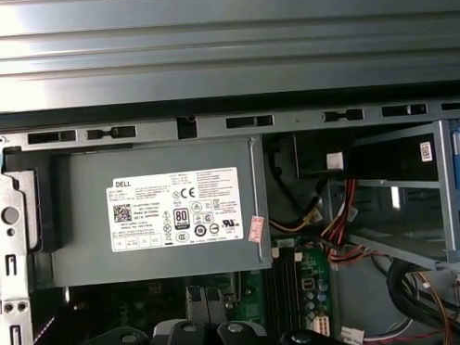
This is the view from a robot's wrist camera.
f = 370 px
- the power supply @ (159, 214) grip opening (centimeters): 7.6
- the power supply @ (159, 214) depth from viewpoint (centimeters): 21.5
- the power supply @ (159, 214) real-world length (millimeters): 121
